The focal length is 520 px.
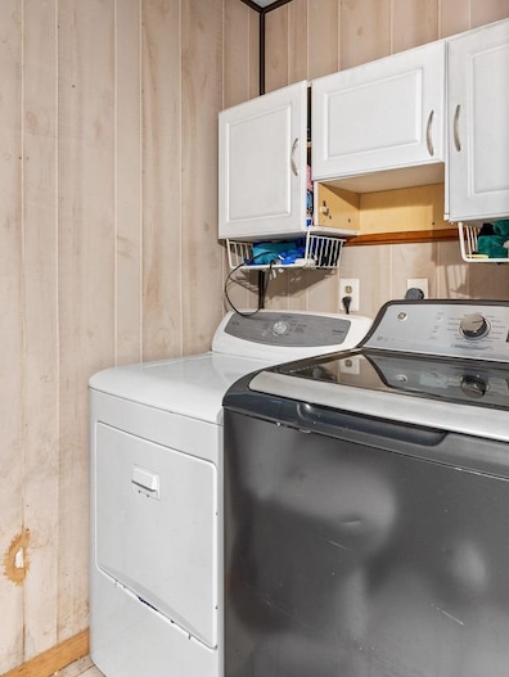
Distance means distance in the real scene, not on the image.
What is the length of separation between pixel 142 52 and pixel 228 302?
40.3 inches

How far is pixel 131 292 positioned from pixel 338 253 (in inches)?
31.7

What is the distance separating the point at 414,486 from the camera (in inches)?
34.0

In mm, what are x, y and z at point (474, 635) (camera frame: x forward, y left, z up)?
(829, -328, -433)

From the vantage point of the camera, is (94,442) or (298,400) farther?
(94,442)

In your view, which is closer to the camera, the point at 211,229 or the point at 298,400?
the point at 298,400

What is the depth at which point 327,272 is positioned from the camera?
6.88 ft

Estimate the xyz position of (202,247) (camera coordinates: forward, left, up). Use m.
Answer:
(2.07, 0.21, 0.38)

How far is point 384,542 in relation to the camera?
2.99ft

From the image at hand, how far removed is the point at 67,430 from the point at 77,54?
1203 millimetres

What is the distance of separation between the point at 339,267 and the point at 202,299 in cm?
57

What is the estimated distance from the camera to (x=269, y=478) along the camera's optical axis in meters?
1.08

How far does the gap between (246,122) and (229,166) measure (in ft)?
0.59

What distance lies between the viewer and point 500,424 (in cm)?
80

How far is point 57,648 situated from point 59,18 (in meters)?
1.95

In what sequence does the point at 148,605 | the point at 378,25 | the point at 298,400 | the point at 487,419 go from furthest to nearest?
the point at 378,25
the point at 148,605
the point at 298,400
the point at 487,419

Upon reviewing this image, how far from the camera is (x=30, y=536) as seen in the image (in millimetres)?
1644

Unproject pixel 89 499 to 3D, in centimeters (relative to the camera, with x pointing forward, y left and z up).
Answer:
(176, 53, -50)

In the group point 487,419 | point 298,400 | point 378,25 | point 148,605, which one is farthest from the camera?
point 378,25

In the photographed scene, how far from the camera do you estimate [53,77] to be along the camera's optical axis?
1530mm

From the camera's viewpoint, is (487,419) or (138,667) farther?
(138,667)

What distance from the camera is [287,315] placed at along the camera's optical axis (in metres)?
1.87

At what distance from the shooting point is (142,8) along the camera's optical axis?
173 cm
